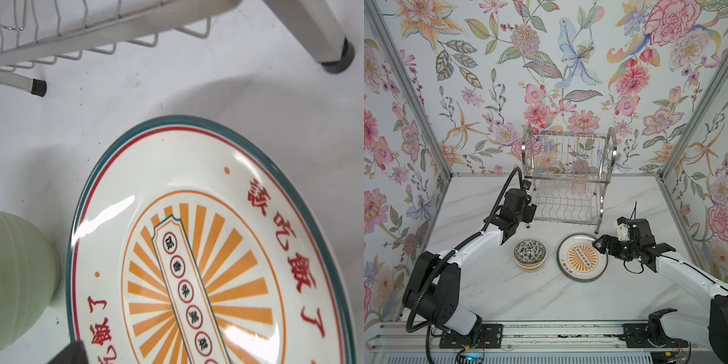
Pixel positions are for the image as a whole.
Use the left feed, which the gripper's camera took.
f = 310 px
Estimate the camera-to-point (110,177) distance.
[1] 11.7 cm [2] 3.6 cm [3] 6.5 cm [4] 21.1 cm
4
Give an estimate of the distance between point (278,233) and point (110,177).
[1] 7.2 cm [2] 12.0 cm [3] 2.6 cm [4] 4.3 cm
2
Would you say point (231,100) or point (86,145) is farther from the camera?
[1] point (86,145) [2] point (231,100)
1
